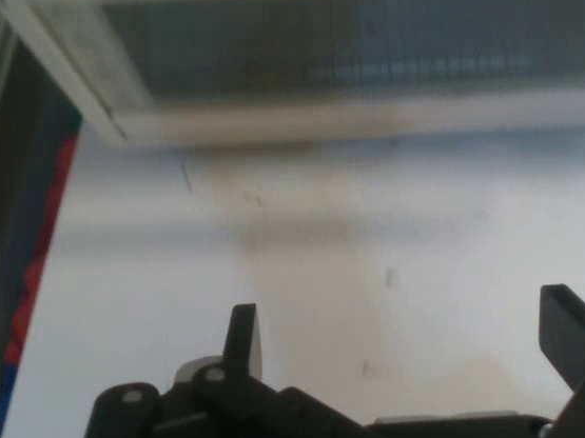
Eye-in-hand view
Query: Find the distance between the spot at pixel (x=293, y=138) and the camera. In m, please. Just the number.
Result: 0.523
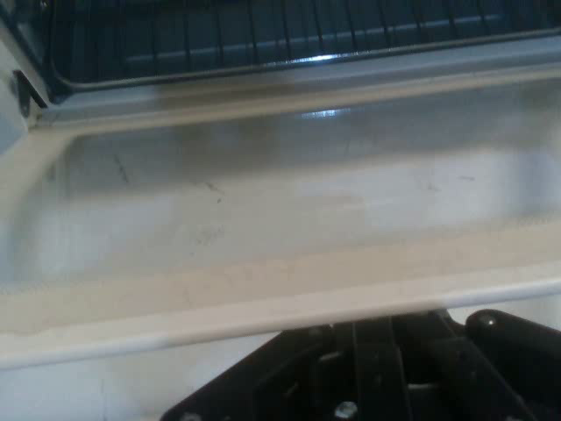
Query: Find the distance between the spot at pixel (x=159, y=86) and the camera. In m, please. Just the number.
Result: 0.376
